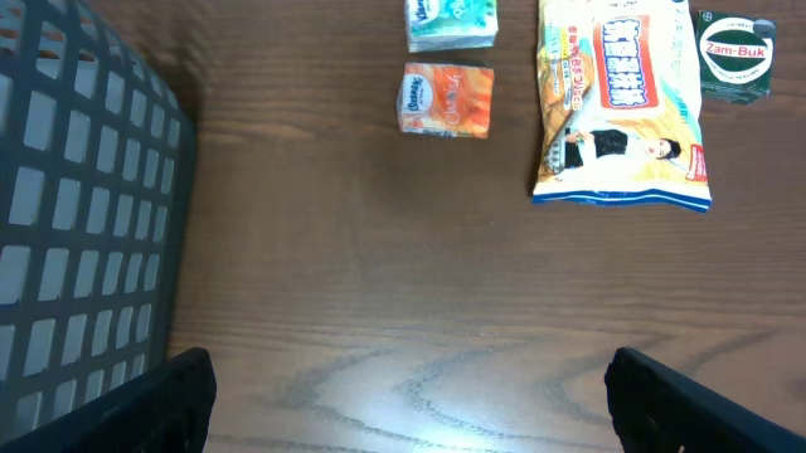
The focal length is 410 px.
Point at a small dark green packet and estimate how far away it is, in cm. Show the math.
Position in the image: (734, 37)
Edges: (699, 54), (772, 62)
Size in pixels = sqrt((772 - 699)**2 + (62 - 54)**2) = 73 px
True size ~ 5.5 cm
Distance from the camera = focal length * true size / size in pixels = 410 * 5.5 / 73 = 30.9 cm
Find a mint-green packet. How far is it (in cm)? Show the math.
Position in the image: (448, 24)
Edges: (407, 26), (498, 26)
Size in pixels = 498 - 407 = 91 px
True size ~ 7.3 cm
Distance from the camera = focal length * true size / size in pixels = 410 * 7.3 / 91 = 32.9 cm
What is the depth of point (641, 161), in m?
0.299
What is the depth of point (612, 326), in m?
0.325
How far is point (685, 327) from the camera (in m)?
0.322
